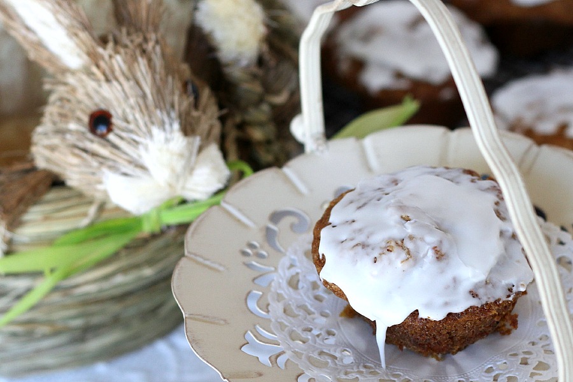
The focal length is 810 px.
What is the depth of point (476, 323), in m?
0.275
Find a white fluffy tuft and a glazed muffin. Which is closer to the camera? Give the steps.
White fluffy tuft: at (168, 173), depth ≈ 32.1 cm
Glazed muffin: at (424, 258), depth ≈ 26.8 cm
Compare the depths: 26.8 < 32.1
Answer: glazed muffin
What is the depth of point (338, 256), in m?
0.276
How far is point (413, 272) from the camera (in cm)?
26.7
